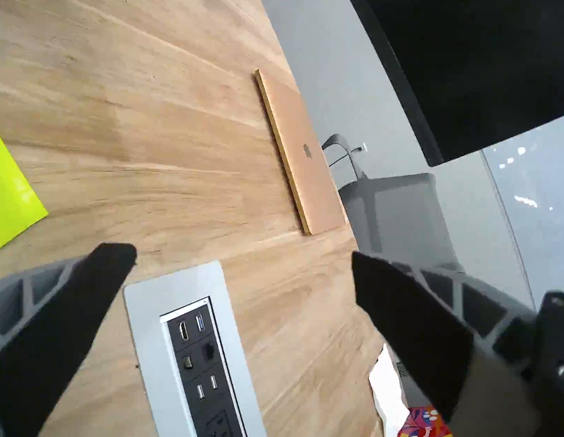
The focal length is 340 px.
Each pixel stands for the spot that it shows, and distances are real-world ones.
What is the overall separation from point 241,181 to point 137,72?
0.19 meters

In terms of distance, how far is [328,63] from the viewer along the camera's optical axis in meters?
2.48

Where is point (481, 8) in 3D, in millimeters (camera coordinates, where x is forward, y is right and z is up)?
(252, 172, 170)

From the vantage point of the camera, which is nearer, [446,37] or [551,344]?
[551,344]

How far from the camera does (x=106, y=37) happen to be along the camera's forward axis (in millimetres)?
288

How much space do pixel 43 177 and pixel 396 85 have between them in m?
0.30

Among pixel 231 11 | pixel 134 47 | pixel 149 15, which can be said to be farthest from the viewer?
pixel 231 11

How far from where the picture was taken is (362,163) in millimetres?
2513

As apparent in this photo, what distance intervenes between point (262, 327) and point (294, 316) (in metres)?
0.08

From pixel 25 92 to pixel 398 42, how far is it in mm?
313

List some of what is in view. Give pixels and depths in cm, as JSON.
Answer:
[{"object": "socket panel", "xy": [201, 378], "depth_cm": 29.1}]

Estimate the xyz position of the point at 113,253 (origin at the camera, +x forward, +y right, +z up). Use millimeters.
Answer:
(97, -50, -11)

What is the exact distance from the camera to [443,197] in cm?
223.7

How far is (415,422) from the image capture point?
703mm

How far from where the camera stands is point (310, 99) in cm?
260.1

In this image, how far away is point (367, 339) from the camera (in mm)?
670

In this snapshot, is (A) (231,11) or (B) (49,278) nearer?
(B) (49,278)

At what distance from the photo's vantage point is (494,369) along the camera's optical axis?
6.2cm
